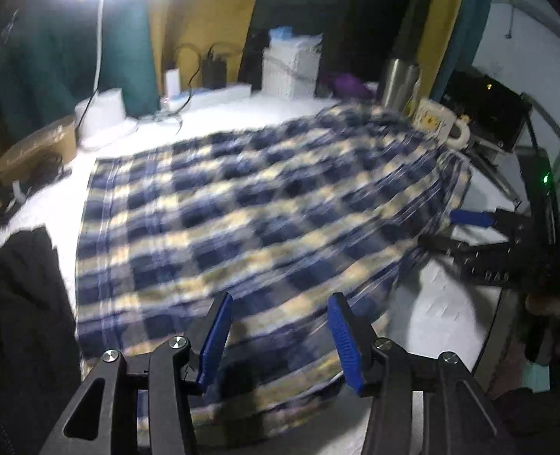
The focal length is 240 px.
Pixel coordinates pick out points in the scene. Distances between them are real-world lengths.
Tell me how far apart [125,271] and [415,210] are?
26.6 centimetres

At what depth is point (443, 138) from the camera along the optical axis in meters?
0.420

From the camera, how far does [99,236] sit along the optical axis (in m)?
0.155

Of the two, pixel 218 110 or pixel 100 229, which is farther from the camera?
pixel 218 110

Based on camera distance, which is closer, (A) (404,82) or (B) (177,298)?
(B) (177,298)

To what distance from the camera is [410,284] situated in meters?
0.173

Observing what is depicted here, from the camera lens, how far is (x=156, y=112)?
14.44 inches

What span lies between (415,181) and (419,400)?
22.6 centimetres

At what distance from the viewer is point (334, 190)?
221mm

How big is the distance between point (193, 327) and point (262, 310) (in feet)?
0.188

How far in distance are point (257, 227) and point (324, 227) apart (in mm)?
54

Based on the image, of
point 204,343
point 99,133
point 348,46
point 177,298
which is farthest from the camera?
point 348,46

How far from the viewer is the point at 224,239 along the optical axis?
168 mm

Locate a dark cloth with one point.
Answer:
(19, 311)

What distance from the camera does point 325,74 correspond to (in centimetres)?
53.1

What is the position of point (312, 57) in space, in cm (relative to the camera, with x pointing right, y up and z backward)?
(6.8, 36.6, -40.4)

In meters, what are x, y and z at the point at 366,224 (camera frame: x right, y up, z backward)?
(0.074, 0.003, -0.193)

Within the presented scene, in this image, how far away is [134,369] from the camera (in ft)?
0.195
